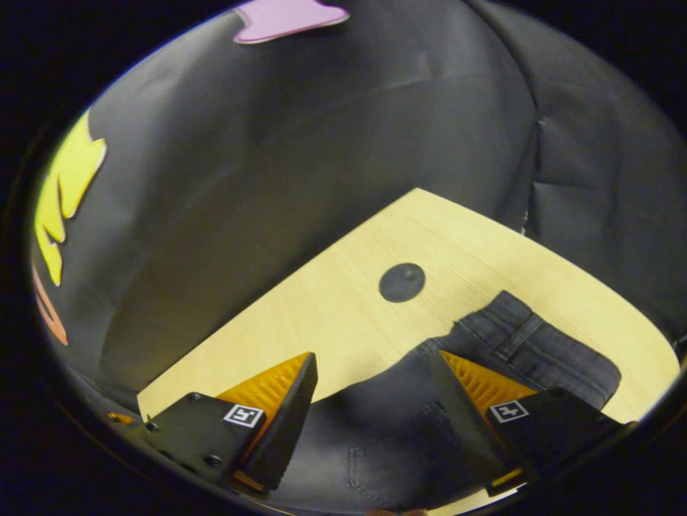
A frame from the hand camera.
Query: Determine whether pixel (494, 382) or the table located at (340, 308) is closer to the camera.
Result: Pixel (494, 382).
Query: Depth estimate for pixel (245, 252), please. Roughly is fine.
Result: 32 cm.
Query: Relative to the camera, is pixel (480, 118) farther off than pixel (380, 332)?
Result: Yes.
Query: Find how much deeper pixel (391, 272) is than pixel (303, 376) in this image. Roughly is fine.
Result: 16 cm.
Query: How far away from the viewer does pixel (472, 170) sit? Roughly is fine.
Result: 37 cm.
